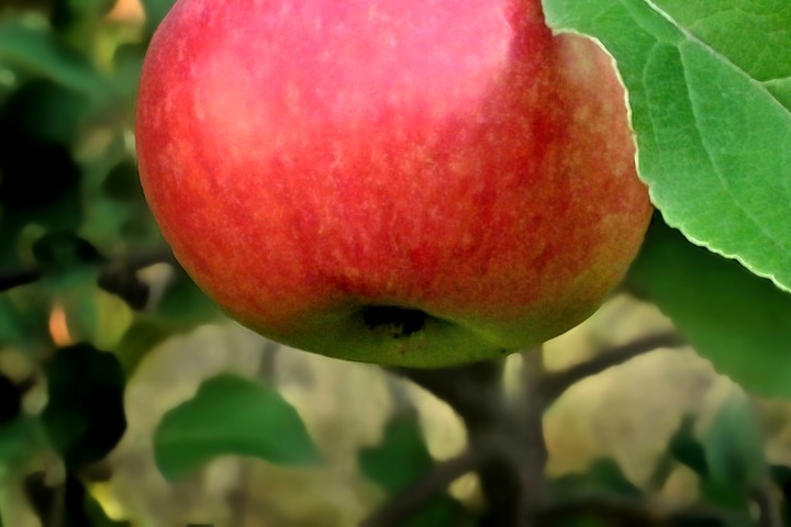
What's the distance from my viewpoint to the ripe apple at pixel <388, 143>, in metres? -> Roughly 0.194 m.
